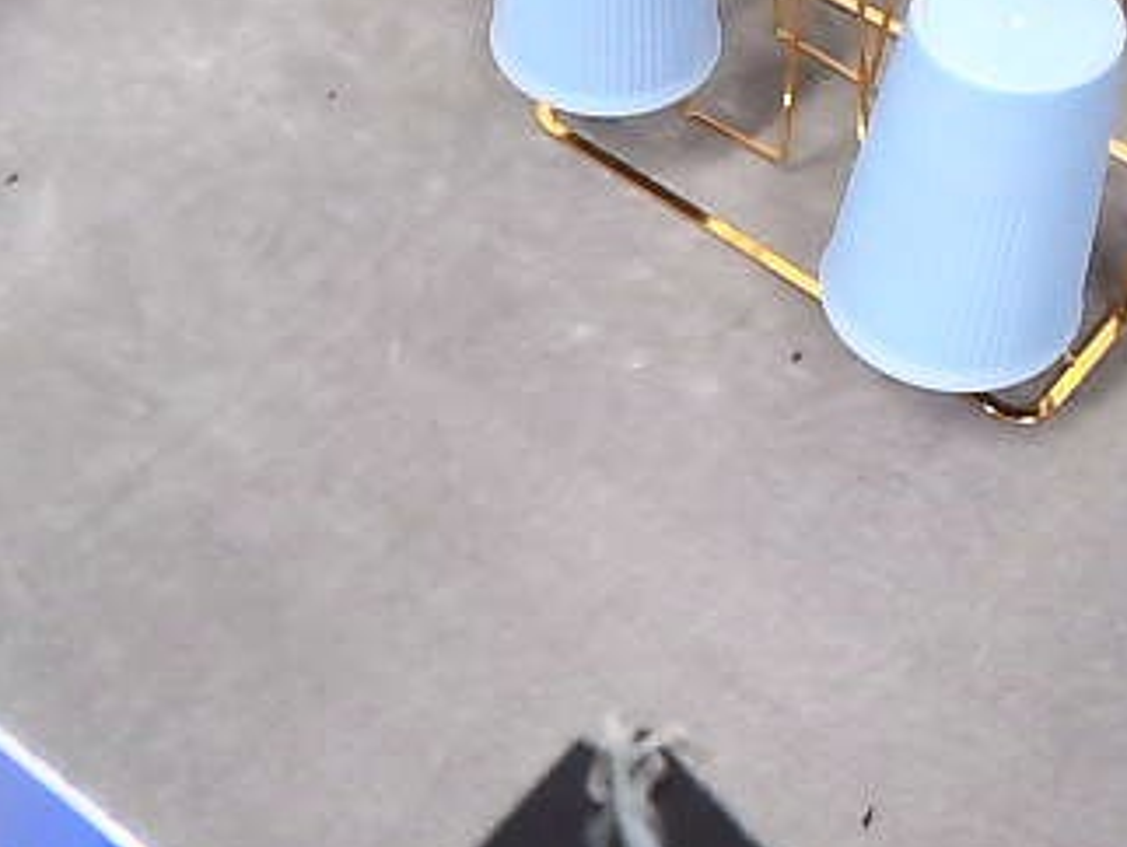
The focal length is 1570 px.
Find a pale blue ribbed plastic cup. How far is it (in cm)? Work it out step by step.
Location: (960, 250)
Endpoints: (863, 149), (1101, 192)
Size in the image = sqrt((1101 - 863)^2 + (192 - 149)^2) = 242 px
Real size: about 6.6 cm
Depth = focal length * real size / size in the image = 1570 * 6.6 / 242 = 42.8 cm
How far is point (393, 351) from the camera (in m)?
0.537
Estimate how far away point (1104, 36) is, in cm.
40.5
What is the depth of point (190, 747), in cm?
46.2
